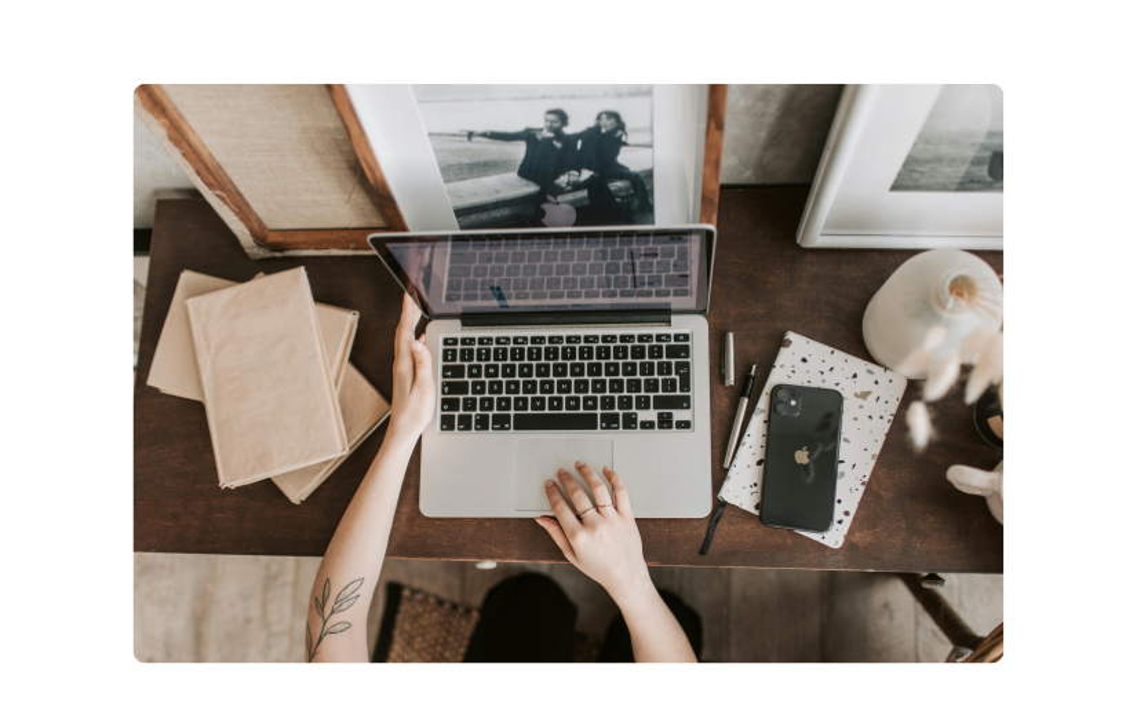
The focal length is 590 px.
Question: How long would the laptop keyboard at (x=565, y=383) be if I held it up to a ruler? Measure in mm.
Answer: approx. 269 millimetres

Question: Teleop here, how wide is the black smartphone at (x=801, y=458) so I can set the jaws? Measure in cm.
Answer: approx. 7.3 centimetres

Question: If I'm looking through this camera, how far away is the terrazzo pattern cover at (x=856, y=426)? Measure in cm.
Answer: approx. 60.6 centimetres

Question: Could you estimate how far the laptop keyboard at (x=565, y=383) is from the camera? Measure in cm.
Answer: approx. 63.2 centimetres

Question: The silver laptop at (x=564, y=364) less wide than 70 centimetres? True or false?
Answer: true

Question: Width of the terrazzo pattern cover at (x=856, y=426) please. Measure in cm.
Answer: approx. 13.7 centimetres

